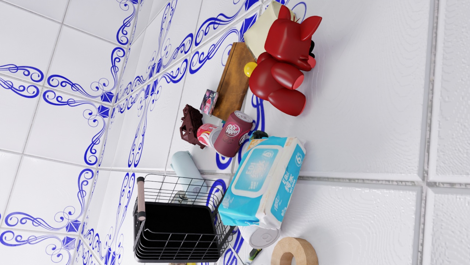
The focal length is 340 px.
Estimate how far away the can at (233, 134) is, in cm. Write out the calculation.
Edges: (245, 113), (221, 155)
Physical size ≈ 12.2 cm
Size in the image = √((245 - 221)² + (155 - 113)²) = 48 px
Depth = focal length × physical size / size in the image = 340 × 12.2 / 48 = 86.4 cm
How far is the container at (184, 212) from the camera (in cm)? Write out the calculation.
Edges: (133, 227), (235, 227)
Physical size ≈ 23.9 cm
Size in the image = 235 - 133 = 102 px
Depth = focal length × physical size / size in the image = 340 × 23.9 / 102 = 79.7 cm
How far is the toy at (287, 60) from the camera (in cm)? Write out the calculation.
Edges: (282, 5), (283, 112)
Physical size ≈ 22.1 cm
Size in the image = √((283 - 282)² + (112 - 5)²) = 107 px
Depth = focal length × physical size / size in the image = 340 × 22.1 / 107 = 70.2 cm
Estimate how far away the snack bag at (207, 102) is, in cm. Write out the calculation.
Edges: (213, 90), (205, 114)
Physical size ≈ 7.6 cm
Size in the image = √((213 - 205)² + (114 - 90)²) = 25 px
Depth = focal length × physical size / size in the image = 340 × 7.6 / 25 = 103.4 cm
